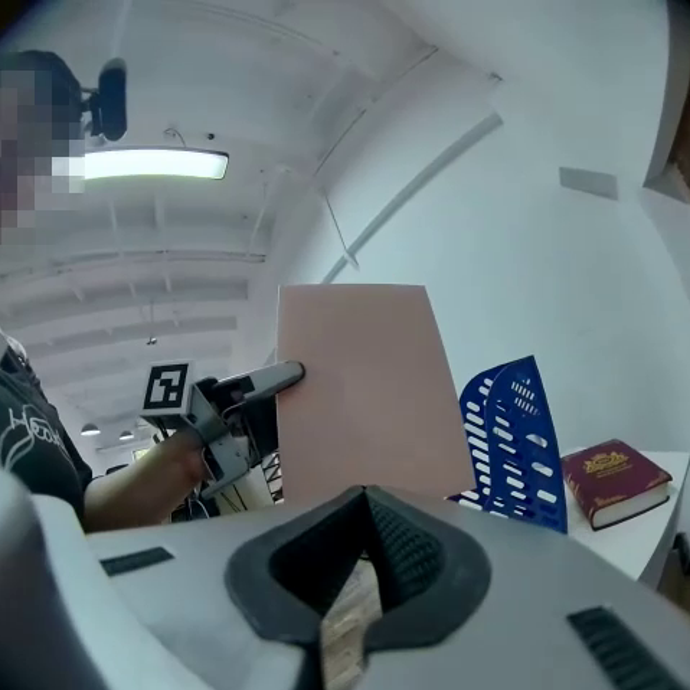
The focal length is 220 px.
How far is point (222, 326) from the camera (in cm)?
341.2
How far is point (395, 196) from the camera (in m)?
1.063
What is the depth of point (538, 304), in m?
0.723
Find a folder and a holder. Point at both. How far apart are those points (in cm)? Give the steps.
Folder: pixel (363, 388), depth ~ 25.8 cm
Holder: pixel (519, 434), depth ~ 25.3 cm
Difference in the image plane ~ 21.7 cm
Depth difference = 25.8 - 25.3 = 0.5 cm
Distance = sqrt(difference in the image plane**2 + depth difference**2) = sqrt(21.7**2 + 0.5**2) = 21.7 cm
